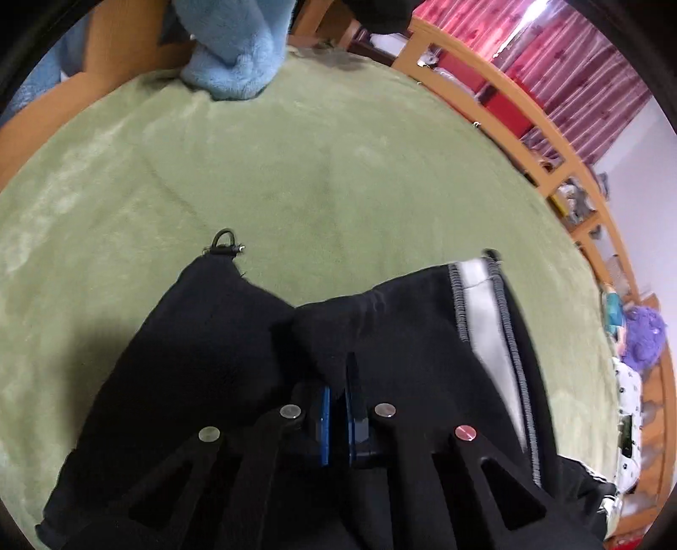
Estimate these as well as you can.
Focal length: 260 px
Please report the distance between the lens and the green bed near column 296, row 160.
Answer: 208 mm
Any idea how far pixel column 508, row 203 is from pixel column 366, row 279?
Answer: 468 mm
I want to know how far pixel column 382, row 255 is from pixel column 397, row 249.
Answer: 20 mm
